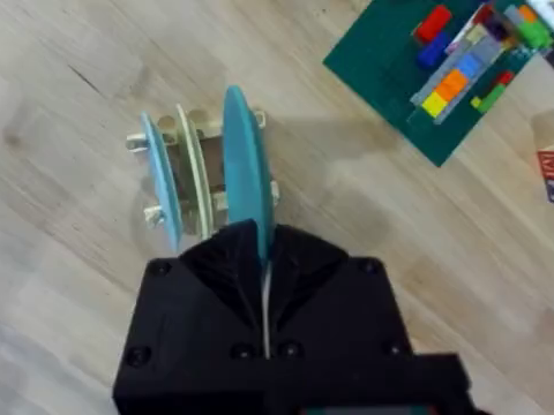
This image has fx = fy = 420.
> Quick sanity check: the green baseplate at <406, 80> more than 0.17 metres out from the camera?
yep
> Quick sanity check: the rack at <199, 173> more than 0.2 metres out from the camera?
yep
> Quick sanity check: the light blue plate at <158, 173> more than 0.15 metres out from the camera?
yep
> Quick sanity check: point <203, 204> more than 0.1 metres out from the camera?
yep
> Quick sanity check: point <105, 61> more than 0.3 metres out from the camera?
yep
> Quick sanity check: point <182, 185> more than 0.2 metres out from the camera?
yep
